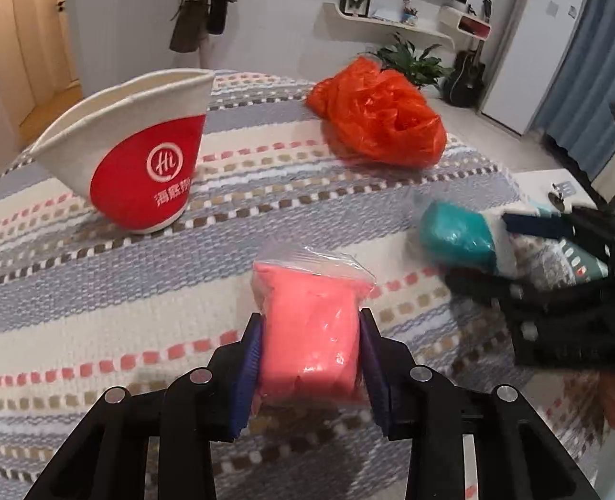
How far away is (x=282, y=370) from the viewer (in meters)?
0.093

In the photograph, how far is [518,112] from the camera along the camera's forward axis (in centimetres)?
178.0

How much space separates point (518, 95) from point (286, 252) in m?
2.621

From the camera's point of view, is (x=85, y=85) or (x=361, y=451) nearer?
(x=361, y=451)

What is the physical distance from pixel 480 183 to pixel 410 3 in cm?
193.9

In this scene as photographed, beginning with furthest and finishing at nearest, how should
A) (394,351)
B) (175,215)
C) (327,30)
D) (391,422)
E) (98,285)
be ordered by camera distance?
(327,30) > (175,215) > (98,285) > (394,351) > (391,422)

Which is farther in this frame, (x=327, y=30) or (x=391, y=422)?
(x=327, y=30)

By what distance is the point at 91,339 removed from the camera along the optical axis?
113 mm

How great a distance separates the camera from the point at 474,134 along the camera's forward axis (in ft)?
5.816

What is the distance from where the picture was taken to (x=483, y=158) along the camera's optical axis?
0.238 metres

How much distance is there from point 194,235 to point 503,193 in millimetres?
251

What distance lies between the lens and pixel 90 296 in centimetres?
12.5

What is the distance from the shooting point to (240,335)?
0.129 m

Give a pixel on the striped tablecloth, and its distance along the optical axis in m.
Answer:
[73,289], 0.125 m

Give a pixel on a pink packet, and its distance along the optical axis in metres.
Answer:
[307, 322], 0.107 metres

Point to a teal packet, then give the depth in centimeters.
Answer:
(453, 231), 14.6 centimeters

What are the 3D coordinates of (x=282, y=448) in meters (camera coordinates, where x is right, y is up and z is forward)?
(-0.011, -0.083, 0.103)

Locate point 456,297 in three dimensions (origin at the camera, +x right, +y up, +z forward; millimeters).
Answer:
(86, -28, 155)

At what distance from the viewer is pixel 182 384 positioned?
68 mm

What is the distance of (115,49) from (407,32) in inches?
69.33
